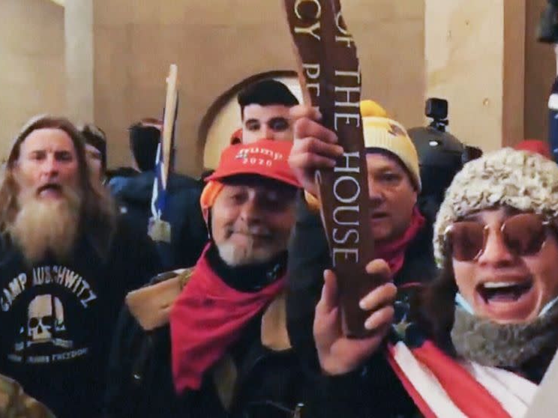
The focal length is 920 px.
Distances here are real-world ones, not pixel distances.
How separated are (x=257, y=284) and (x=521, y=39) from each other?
2.03 feet

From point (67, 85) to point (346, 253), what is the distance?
0.69 meters

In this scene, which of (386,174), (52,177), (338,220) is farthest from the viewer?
(52,177)

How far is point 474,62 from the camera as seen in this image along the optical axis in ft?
4.70

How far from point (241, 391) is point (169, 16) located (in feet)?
1.89

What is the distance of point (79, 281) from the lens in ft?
4.06

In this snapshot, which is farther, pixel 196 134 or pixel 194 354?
pixel 196 134

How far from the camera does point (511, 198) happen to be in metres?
0.86

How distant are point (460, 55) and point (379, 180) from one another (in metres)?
0.52

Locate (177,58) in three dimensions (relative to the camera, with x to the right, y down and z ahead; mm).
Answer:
(-148, -219, 1339)

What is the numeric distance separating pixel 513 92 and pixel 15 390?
85 centimetres

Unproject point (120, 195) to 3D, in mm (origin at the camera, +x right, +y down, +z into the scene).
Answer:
(-237, -20, 1371)

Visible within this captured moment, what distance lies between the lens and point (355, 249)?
847 mm

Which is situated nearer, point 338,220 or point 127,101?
point 338,220

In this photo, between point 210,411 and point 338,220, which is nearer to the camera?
point 338,220

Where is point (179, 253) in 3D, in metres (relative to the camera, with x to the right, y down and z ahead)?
(-0.14, 0.06, 1.32)

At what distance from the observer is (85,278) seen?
1.24m

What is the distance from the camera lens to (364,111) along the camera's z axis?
1048 millimetres

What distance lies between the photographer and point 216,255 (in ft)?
3.66

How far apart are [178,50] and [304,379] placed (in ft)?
1.81

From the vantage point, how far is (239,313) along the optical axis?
1070 millimetres

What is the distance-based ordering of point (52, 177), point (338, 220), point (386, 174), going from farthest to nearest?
point (52, 177), point (386, 174), point (338, 220)

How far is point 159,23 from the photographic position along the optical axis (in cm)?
133
